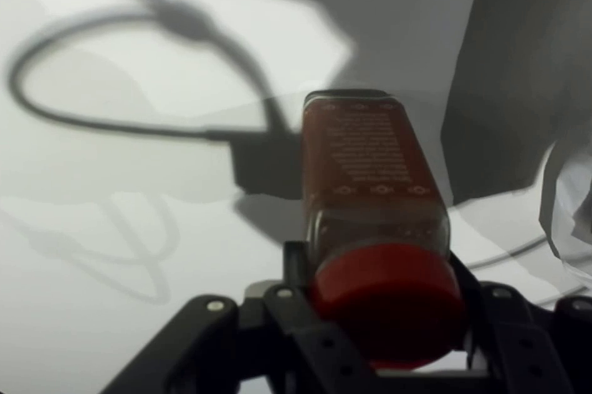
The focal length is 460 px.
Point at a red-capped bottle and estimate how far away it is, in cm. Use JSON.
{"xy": [384, 286], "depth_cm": 12.3}
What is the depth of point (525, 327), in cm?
10.3
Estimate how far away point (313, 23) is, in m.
0.179
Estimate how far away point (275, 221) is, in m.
0.250
